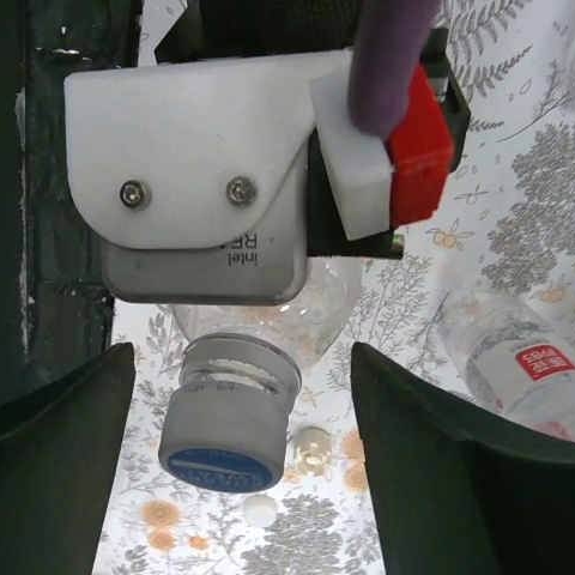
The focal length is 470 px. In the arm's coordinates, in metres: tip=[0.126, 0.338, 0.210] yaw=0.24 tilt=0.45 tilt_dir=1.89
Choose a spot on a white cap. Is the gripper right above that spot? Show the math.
White cap: pixel (260, 508)
Spot straight below the gripper: (241, 353)
Error right in the picture ≈ 0.008 m
Error up in the picture ≈ -0.296 m
Picture right, in the arm's axes = (cos(yaw), sin(yaw)) = (cos(0.24), sin(0.24)) = (0.971, 0.238)
Picture up, in the arm's axes = (-sin(yaw), cos(yaw)) = (-0.238, 0.971)
Move = error right × picture right + error up × picture up = 0.008 × (0.971, 0.238) + (-0.296) × (-0.238, 0.971) = (0.078, -0.286) m
New position = tip + move = (0.126, 0.338) + (0.078, -0.286) = (0.204, 0.052) m
Distance to move = √(0.078² + (-0.286)²) = 0.296 m
Lined up (within 0.02 m)? 0.296 ≥ 0.02, so no
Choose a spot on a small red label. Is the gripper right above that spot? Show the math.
Small red label: pixel (539, 359)
Spot straight below the gripper: (241, 353)
Error right in the picture ≈ 0.163 m
Error up in the picture ≈ -0.063 m
Picture right, in the arm's axes = (cos(yaw), sin(yaw)) = (cos(0.24), sin(0.24)) = (0.971, 0.238)
Picture up, in the arm's axes = (-sin(yaw), cos(yaw)) = (-0.238, 0.971)
Move = error right × picture right + error up × picture up = 0.163 × (0.971, 0.238) + (-0.063) × (-0.238, 0.971) = (0.173, -0.022) m
New position = tip + move = (0.126, 0.338) + (0.173, -0.022) = (0.299, 0.316) m
Distance to move = √(0.173² + (-0.022)²) = 0.174 m
Lined up (within 0.02 m)? 0.174 ≥ 0.02, so no
